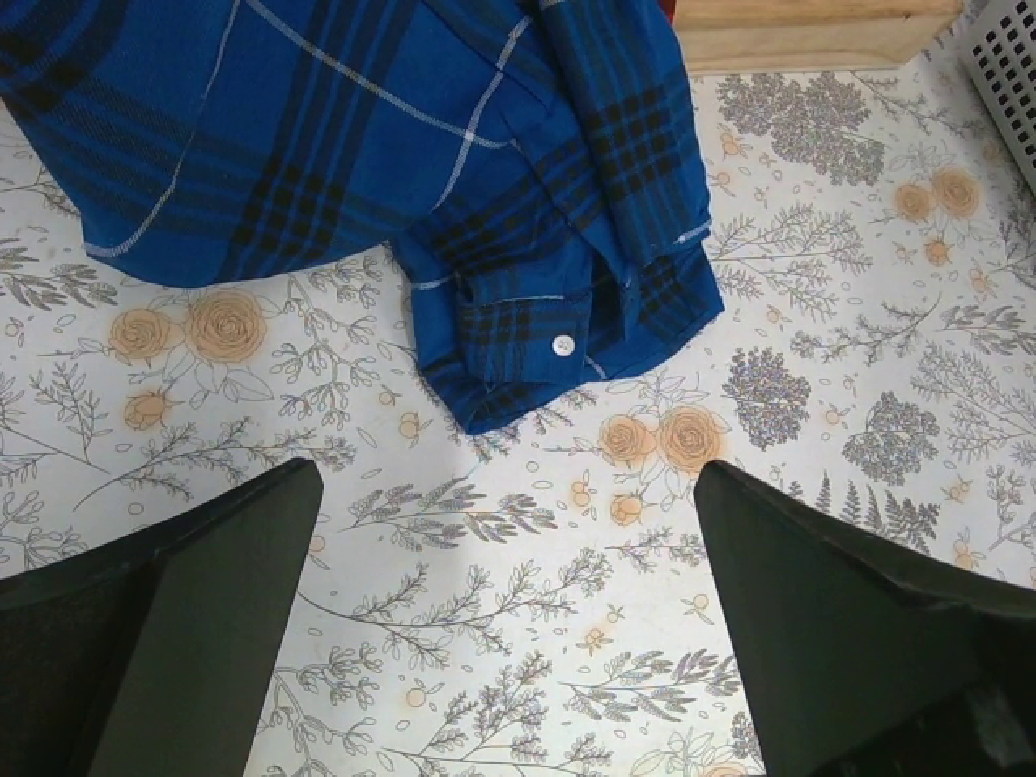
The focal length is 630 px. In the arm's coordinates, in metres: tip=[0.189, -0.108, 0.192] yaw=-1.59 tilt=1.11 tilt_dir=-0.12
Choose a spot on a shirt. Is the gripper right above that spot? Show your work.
Shirt: pixel (224, 138)
Where the gripper would land: (437, 510)
Gap right in the picture ≈ -0.085 m
Gap up in the picture ≈ 0.115 m
Picture right, in the arm's axes = (cos(yaw), sin(yaw)) = (cos(-1.59), sin(-1.59)) = (-0.019, -1.000)
Picture up, in the arm's axes = (-sin(yaw), cos(yaw)) = (1.000, -0.019)
Move = gap right · picture right + gap up · picture up = -0.085 · (-0.019, -1.000) + 0.115 · (1.000, -0.019) = (0.117, 0.083) m
New position = tip + move = (0.189, -0.108) + (0.117, 0.083) = (0.306, -0.025) m
Length of the move = √(0.117² + 0.083²) = 0.143 m
Lined up (within 0.02 m)? 0.143 ≥ 0.02, so no
